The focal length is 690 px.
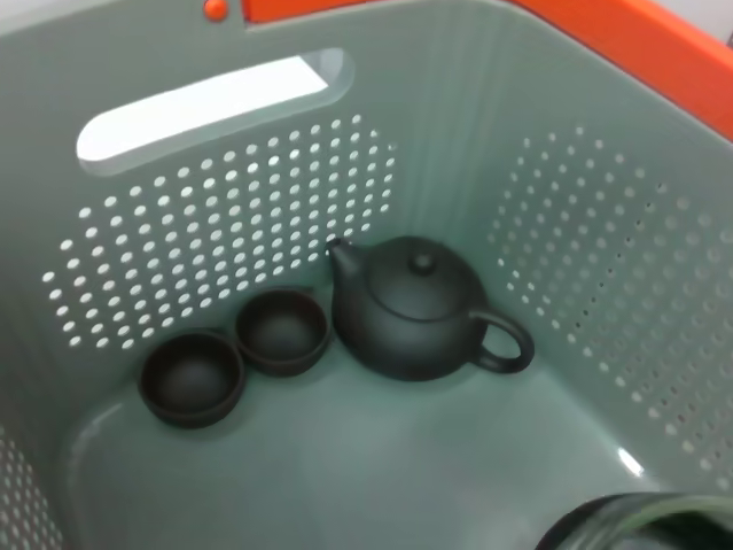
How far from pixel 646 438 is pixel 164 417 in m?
0.229

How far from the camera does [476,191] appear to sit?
14.16 inches

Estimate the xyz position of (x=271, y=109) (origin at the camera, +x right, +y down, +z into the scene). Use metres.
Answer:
(-0.042, -0.073, 0.307)

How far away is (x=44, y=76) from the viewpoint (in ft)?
0.751

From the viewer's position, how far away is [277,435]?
1.099 feet

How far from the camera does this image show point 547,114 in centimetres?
31.0

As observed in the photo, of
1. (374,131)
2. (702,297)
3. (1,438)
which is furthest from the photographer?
(374,131)

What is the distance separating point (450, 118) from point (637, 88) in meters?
0.089

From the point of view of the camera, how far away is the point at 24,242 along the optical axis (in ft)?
0.869

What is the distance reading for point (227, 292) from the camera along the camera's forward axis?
1.174 ft

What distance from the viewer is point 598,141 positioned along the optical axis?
0.296 metres

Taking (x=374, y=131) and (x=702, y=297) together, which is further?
(x=374, y=131)

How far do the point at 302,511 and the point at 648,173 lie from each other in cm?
20.8

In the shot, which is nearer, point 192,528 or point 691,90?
point 691,90

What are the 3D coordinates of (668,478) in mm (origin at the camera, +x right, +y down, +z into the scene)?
(145, 97, 334)

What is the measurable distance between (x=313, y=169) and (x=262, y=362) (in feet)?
0.321

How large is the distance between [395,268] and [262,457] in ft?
0.366

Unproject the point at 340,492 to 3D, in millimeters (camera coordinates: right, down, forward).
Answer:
(-12, 100, 321)

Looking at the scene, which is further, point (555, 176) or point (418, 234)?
point (418, 234)

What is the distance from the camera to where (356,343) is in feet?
1.155

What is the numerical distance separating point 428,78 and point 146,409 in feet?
0.676

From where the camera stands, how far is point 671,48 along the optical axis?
26.1 cm

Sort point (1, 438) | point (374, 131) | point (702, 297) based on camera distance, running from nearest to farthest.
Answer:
1. point (1, 438)
2. point (702, 297)
3. point (374, 131)
